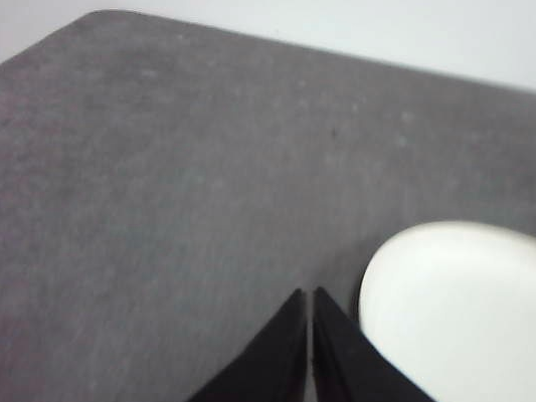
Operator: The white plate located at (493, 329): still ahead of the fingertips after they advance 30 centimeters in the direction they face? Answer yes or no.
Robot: No.
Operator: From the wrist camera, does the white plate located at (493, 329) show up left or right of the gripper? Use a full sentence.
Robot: Horizontally, the white plate located at (493, 329) is offset from the gripper to the right.
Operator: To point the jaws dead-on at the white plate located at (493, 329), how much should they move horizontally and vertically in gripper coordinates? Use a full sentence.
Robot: The in-plane displacement from the gripper axis to the white plate located at (493, 329) amounts to 11.8 centimeters to the right and 11.8 centimeters down.
